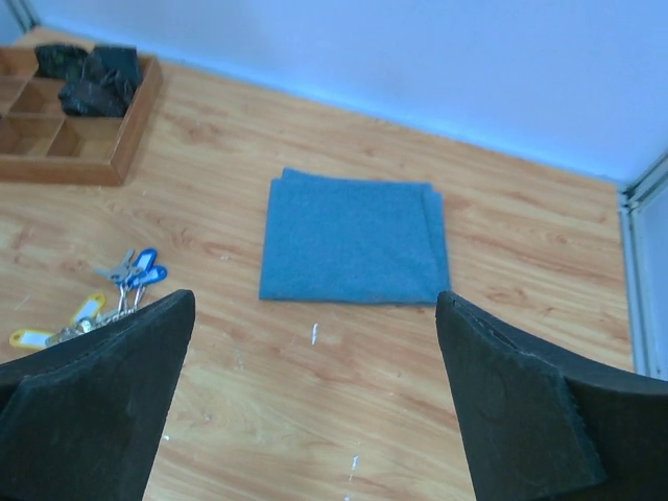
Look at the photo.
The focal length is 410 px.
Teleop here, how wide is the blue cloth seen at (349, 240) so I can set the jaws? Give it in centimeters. About 24 cm.
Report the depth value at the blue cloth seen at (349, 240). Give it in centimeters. About 54 cm.
